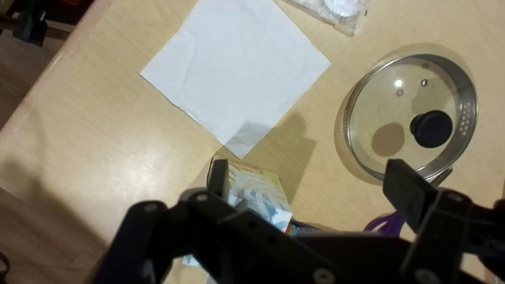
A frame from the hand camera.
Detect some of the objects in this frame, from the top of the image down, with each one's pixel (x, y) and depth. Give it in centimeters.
white paper napkin: [236, 67], 43.4 cm
glass pot lid: [420, 110], 47.3 cm
colorful cardboard box: [259, 190], 39.1 cm
purple scissors: [391, 225], 52.0 cm

